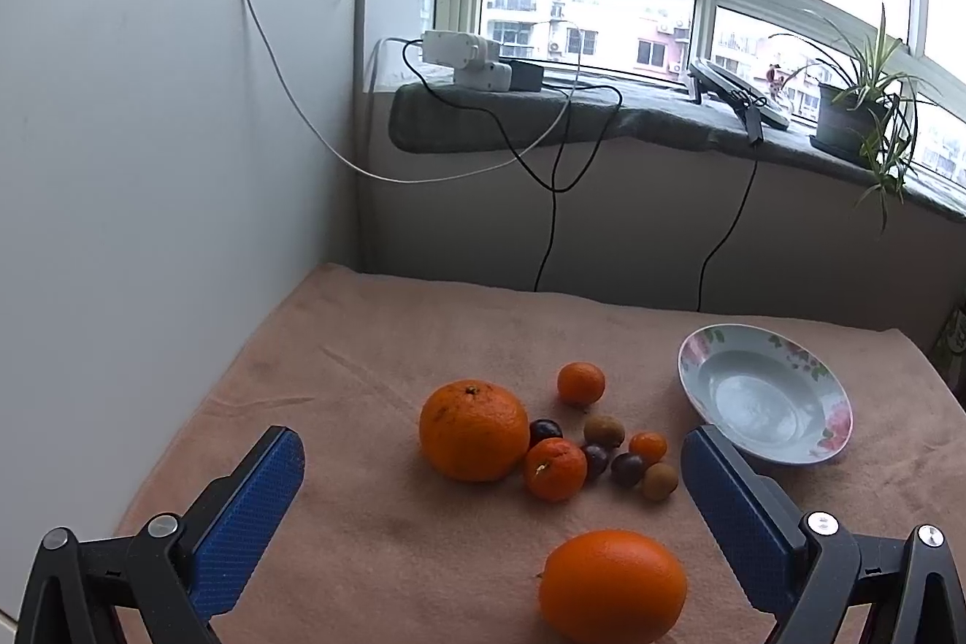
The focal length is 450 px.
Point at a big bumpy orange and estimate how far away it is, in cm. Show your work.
Location: (472, 427)
Endpoints: (418, 430), (529, 430)
Span in the image = 529 − 418 = 111 px
Real span ≈ 7.1 cm
Depth = focal length × real span ÷ span in the image = 450 × 7.1 ÷ 111 = 28.8 cm
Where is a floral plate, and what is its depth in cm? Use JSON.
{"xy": [751, 381], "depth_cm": 37.1}
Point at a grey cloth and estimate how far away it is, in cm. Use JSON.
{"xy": [654, 115], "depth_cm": 51.3}
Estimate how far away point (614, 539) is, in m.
0.191
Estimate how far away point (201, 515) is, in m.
0.066
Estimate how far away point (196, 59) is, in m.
0.233
